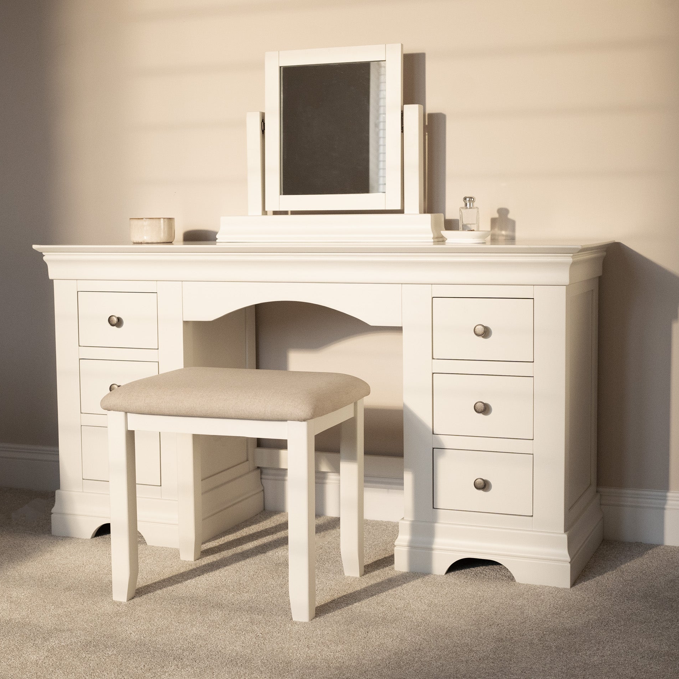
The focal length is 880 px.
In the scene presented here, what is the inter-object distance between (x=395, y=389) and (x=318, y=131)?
0.78 meters

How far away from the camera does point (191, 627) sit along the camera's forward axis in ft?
5.95

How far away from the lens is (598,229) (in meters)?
2.36

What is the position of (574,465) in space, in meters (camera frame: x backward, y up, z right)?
(-2.15, -0.31, 0.58)

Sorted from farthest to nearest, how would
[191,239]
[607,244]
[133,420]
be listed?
[191,239], [607,244], [133,420]

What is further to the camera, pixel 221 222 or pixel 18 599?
pixel 221 222

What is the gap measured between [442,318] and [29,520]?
140cm

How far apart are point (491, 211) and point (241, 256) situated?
0.73 m

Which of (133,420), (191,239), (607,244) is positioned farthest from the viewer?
(191,239)

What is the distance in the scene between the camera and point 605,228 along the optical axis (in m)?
2.36

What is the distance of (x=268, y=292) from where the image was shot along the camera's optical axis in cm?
220

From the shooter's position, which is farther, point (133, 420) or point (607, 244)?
point (607, 244)

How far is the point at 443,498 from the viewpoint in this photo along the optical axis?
6.95 feet

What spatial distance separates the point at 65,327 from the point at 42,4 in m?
1.15

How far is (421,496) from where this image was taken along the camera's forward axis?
213 centimetres

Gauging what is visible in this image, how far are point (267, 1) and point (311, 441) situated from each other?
57.7 inches

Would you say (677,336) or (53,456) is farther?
(53,456)

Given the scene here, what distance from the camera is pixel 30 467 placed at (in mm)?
2986

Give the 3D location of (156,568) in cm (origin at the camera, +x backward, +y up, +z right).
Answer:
(-218, -57, -45)

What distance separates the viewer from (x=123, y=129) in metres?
2.80

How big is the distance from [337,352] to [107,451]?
0.73 m

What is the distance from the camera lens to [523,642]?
68.4 inches

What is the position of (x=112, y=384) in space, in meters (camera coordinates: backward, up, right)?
(-2.36, -0.12, -0.61)
